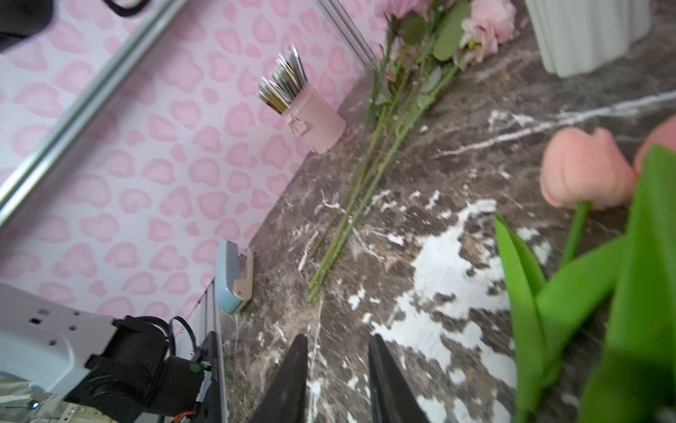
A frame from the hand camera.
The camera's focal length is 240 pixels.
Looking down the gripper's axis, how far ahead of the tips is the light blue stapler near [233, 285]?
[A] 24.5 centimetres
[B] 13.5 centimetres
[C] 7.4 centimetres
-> [A]
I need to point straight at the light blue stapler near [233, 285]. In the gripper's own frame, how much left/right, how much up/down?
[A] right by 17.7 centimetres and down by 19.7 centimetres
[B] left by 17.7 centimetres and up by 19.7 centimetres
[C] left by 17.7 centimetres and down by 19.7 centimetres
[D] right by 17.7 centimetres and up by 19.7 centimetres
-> [C]
